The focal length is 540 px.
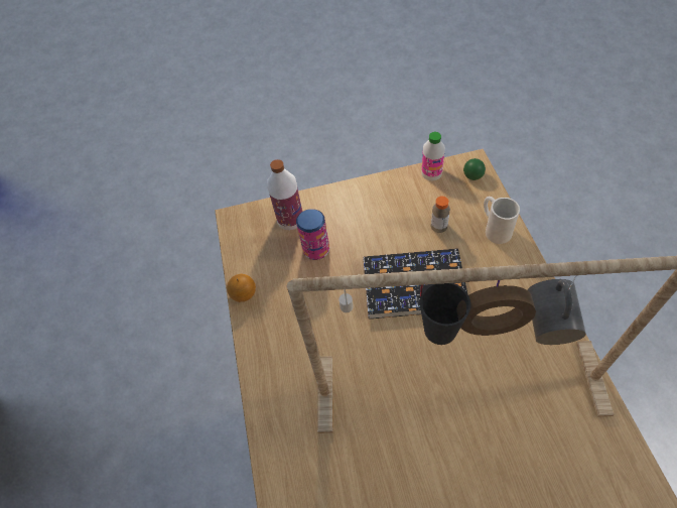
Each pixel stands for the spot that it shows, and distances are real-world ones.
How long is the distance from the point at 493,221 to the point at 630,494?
0.614m

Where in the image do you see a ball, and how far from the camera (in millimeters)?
[475, 169], 1365 millimeters

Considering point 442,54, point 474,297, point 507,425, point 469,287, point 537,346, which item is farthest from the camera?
point 442,54

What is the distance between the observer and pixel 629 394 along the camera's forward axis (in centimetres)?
166.5

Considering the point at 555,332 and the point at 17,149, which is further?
the point at 17,149

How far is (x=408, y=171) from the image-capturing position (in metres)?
1.443

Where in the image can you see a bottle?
(284, 196)

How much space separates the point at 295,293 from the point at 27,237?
190.0 cm

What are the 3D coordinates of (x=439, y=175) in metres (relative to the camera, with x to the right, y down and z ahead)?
(0.270, -0.207, 1.413)

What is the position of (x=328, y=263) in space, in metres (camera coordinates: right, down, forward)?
(-0.021, 0.023, 1.298)

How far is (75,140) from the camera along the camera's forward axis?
2537mm

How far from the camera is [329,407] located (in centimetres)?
108.7

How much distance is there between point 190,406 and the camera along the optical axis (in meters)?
1.772

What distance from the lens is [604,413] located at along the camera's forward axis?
1.030m

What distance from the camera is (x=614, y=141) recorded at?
7.466ft

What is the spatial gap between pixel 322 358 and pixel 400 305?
206 mm

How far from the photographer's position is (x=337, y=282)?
0.741m

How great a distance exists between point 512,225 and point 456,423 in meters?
0.473

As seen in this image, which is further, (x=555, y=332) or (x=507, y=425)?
(x=507, y=425)
